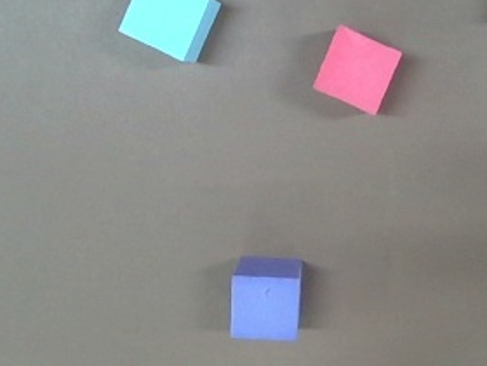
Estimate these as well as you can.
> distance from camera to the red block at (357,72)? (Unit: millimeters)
576 mm
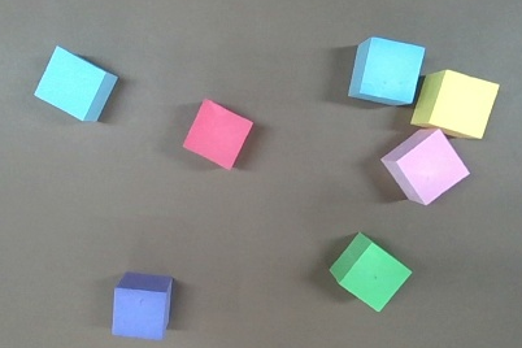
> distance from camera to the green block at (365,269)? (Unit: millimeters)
574 mm
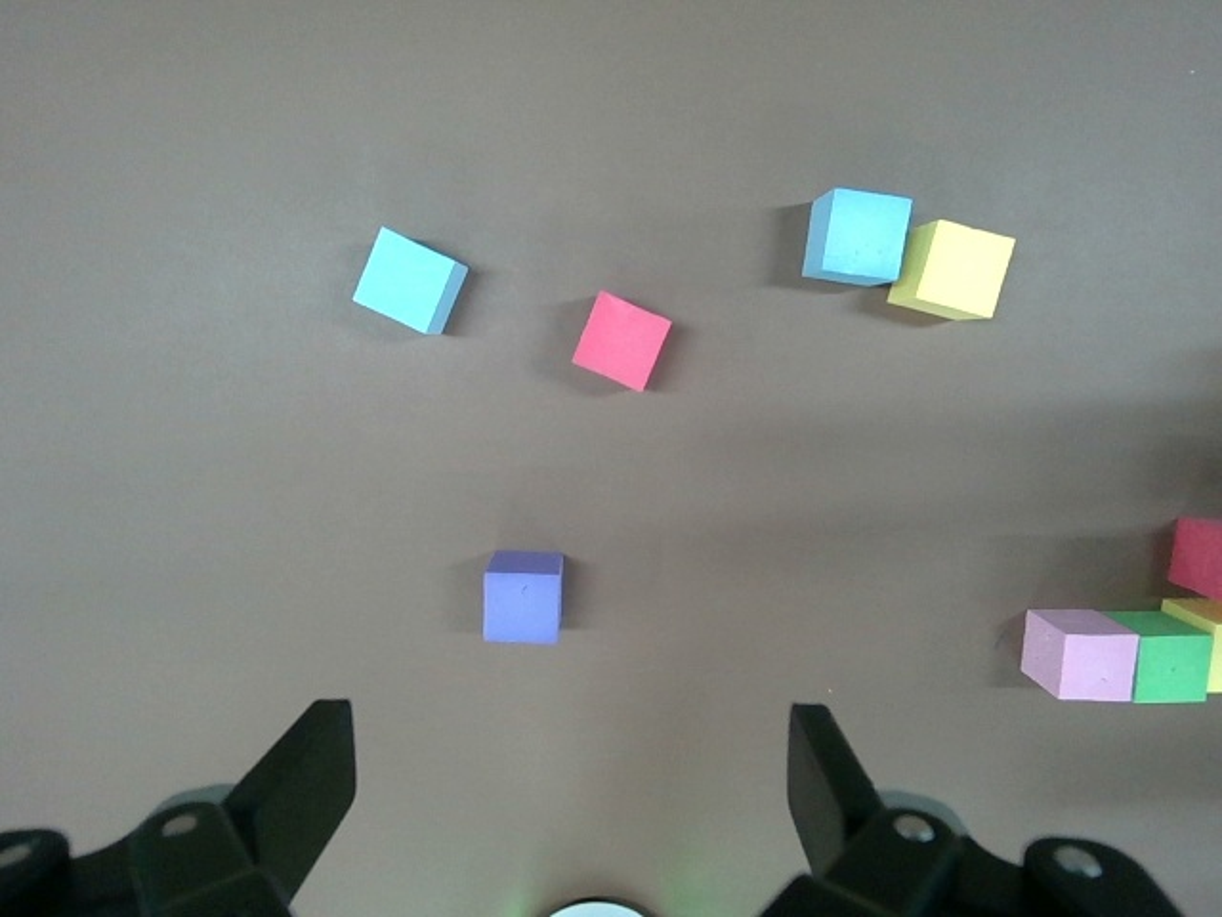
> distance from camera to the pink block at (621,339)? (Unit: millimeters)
562 mm
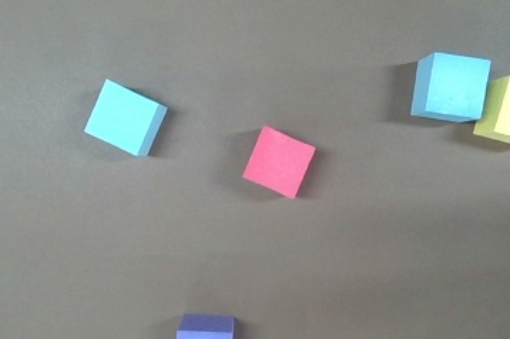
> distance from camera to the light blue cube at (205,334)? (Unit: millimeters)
602 mm
